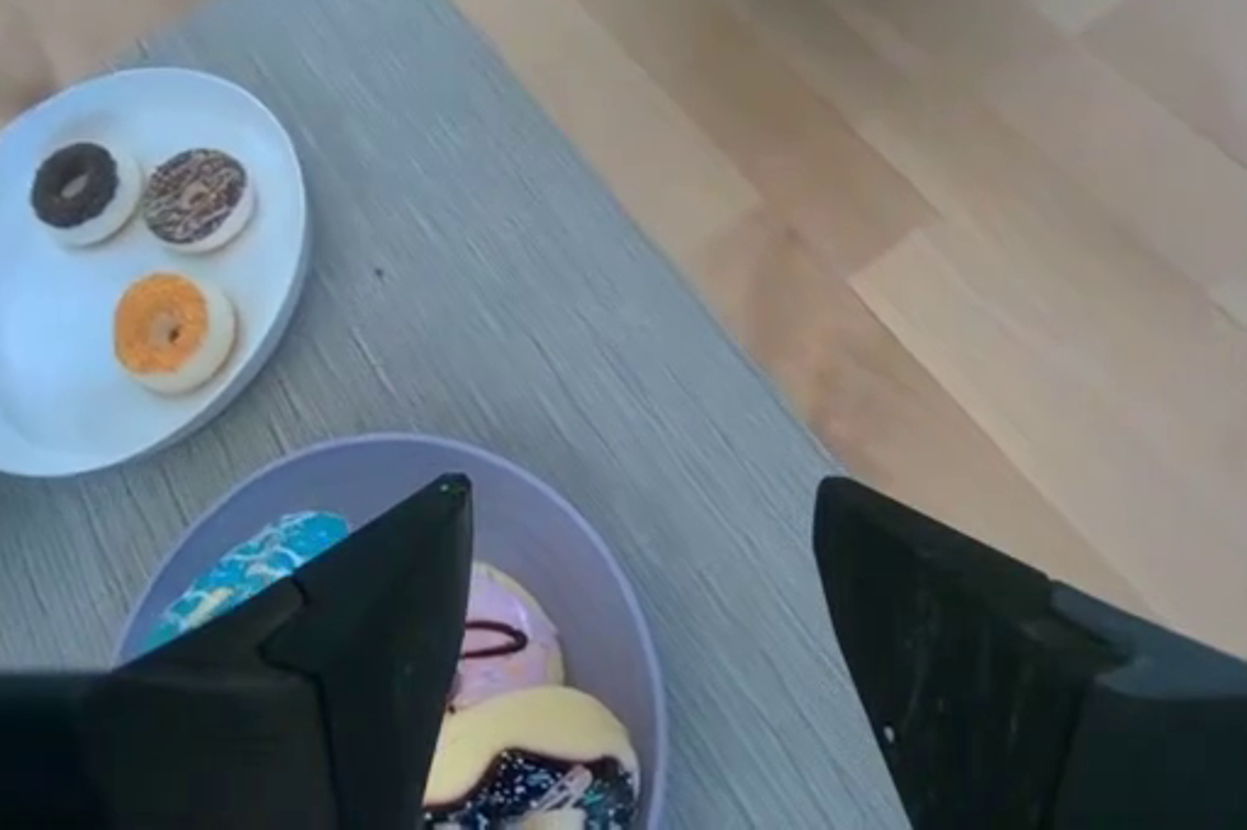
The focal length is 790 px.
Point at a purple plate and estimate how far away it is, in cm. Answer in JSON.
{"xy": [351, 475], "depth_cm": 30.1}
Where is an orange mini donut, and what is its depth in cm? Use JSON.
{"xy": [174, 327], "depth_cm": 32.8}
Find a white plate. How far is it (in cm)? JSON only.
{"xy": [10, 295], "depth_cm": 37.2}
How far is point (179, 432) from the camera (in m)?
0.315
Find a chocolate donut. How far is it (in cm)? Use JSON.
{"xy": [200, 195], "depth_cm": 35.3}
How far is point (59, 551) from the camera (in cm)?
33.0
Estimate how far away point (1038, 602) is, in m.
0.070
